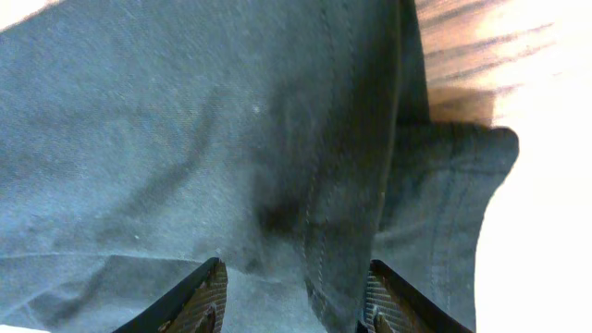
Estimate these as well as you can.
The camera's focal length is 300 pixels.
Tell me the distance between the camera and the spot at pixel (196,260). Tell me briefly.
Depth: 0.150 m.

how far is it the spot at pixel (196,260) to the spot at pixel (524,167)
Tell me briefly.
Approximately 0.147 m.

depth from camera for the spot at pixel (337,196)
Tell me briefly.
Looks like 0.116 m.

